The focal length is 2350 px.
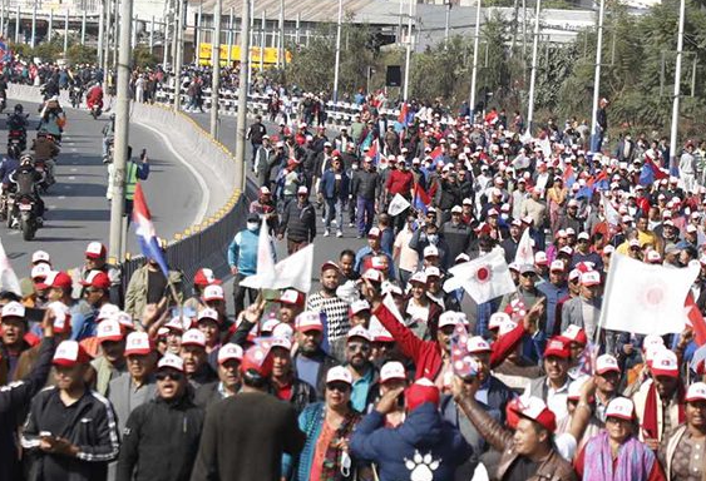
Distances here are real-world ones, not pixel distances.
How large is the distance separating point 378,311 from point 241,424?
3.51m

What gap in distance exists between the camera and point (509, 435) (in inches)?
412

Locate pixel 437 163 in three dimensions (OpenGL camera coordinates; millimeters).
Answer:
(1448, 1329, -40523)

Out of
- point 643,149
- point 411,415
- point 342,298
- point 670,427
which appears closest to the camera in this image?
point 411,415

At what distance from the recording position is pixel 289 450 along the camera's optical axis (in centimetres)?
1063

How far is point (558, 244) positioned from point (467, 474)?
14.2 meters

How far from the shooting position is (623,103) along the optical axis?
78.7 meters

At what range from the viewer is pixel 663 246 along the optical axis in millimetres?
29542

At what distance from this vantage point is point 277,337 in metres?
12.8

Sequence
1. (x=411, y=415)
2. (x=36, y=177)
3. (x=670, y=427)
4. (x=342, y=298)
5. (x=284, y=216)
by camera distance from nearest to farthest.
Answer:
(x=411, y=415)
(x=670, y=427)
(x=342, y=298)
(x=284, y=216)
(x=36, y=177)

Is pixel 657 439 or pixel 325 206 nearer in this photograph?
pixel 657 439

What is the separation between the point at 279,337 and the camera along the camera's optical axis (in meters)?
12.7

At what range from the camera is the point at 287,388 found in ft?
41.3

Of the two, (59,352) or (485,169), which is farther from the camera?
(485,169)

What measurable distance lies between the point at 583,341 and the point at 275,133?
60.4 m

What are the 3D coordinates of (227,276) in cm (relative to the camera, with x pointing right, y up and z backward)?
(-175, -50, -3280)

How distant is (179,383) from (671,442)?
2.60 meters

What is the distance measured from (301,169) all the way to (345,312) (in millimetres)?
25190

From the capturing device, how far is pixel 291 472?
41.3ft

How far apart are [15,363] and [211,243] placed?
2141 cm

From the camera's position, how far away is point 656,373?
12.6 metres

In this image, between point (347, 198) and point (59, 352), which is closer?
point (59, 352)

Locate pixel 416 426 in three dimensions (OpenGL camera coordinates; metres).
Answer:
(0.27, -0.78, -9.79)
